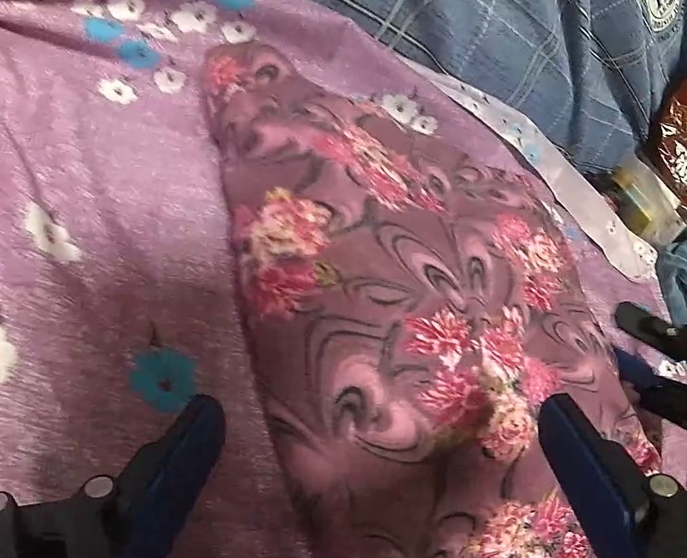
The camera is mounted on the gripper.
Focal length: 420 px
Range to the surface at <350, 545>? About 102 millimetres
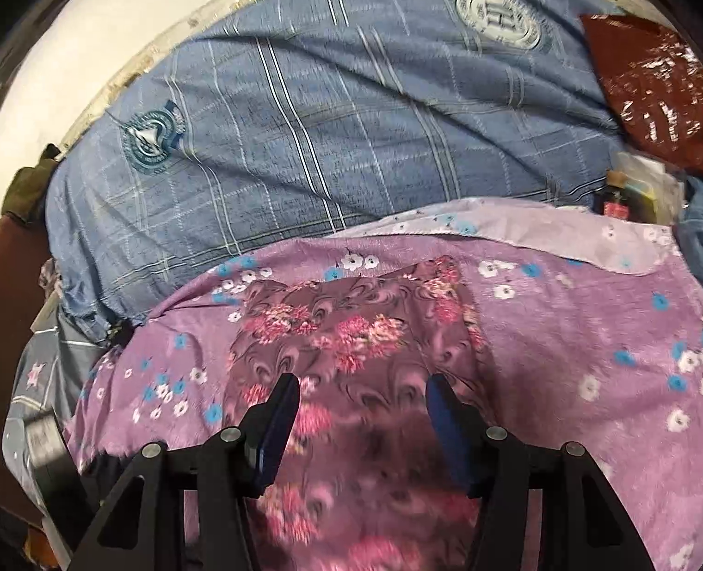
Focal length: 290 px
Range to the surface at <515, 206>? About 280 millimetres
